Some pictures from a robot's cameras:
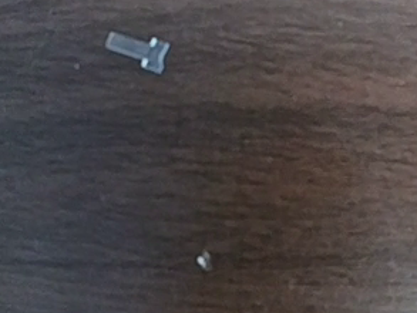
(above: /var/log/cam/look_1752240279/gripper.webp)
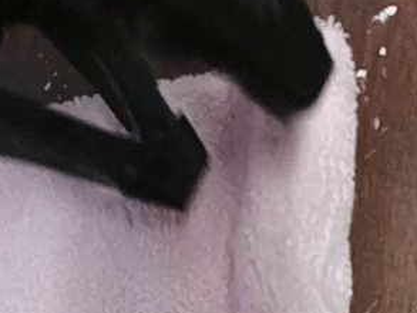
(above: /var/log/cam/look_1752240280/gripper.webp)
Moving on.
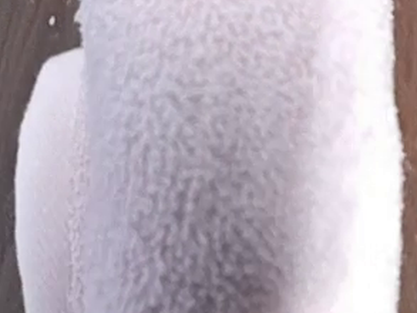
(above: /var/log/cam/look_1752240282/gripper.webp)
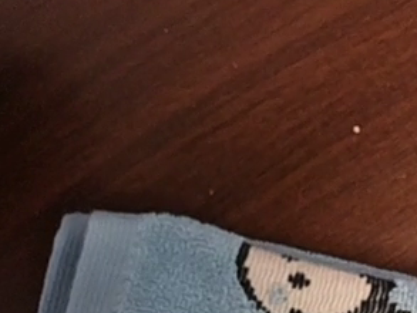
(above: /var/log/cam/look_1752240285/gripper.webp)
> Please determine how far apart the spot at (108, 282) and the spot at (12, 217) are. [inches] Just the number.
2.1
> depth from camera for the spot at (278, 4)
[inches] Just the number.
6.5
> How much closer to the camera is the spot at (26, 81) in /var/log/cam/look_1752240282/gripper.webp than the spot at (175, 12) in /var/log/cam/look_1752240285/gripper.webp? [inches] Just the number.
0.9
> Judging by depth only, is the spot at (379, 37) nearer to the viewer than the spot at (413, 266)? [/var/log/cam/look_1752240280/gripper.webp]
No
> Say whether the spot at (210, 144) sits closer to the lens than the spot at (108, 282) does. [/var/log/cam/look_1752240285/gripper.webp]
No
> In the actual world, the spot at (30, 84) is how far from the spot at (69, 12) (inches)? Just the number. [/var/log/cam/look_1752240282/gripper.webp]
1.0
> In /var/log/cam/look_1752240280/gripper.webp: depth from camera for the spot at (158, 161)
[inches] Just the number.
4.2
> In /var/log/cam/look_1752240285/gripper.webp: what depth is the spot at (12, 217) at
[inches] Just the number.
6.4
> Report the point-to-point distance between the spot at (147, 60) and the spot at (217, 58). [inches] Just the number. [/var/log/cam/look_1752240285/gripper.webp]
1.0
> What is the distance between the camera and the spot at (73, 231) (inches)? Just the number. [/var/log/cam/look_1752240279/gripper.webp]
3.9
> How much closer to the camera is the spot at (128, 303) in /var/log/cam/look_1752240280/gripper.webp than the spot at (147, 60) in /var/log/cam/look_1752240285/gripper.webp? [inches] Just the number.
1.8
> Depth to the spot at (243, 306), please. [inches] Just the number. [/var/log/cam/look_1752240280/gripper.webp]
4.4
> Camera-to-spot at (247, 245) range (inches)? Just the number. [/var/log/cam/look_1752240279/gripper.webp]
3.7
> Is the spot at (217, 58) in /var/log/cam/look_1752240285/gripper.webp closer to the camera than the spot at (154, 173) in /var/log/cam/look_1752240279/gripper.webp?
No
